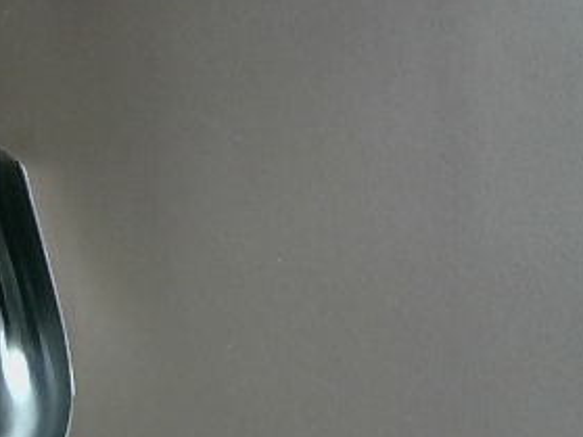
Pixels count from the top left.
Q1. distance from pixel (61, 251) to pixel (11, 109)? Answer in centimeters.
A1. about 6.1 centimeters

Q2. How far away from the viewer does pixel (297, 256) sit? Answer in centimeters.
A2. about 39.4 centimeters

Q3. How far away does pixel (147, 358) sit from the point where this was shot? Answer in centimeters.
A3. about 38.7 centimeters

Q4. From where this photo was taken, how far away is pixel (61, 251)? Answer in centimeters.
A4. about 38.2 centimeters

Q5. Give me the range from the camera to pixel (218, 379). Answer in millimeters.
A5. about 391 millimeters

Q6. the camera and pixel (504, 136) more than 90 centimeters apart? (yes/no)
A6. no

